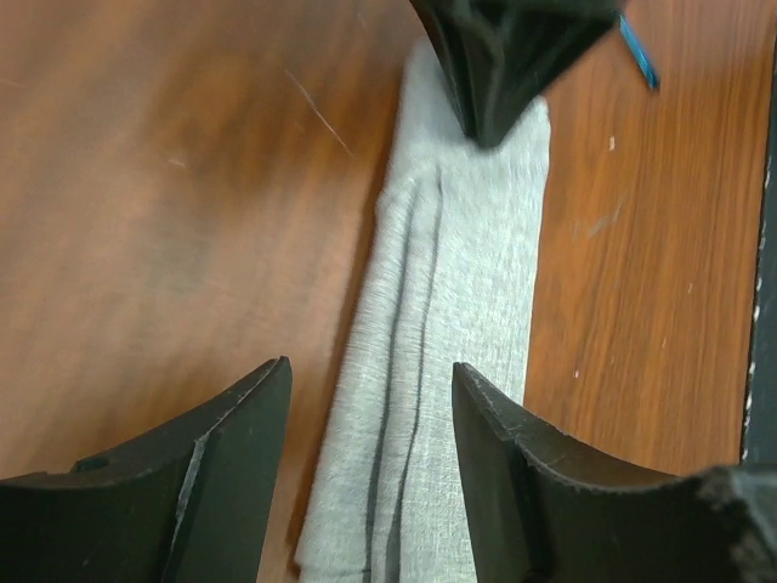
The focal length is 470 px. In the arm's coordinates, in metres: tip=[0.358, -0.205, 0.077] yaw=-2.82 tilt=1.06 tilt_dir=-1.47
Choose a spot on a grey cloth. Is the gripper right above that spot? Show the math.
Grey cloth: pixel (449, 282)
Spot straight below the gripper: (323, 375)
Error right in the picture ≈ 0.050 m
Error up in the picture ≈ 0.040 m
Picture right, in the arm's axes = (cos(yaw), sin(yaw)) = (cos(-2.82), sin(-2.82)) = (-0.949, -0.316)
Picture up, in the arm's axes = (-sin(yaw), cos(yaw)) = (0.316, -0.949)
Move = error right × picture right + error up × picture up = 0.050 × (-0.949, -0.316) + 0.040 × (0.316, -0.949) = (-0.035, -0.054) m
Goal = tip + move = (0.358, -0.205) + (-0.035, -0.054) = (0.323, -0.259) m
Length of the move = √((-0.035)² + (-0.054)²) = 0.064 m
Lined up (within 0.02 m)? 0.064 ≥ 0.02, so no
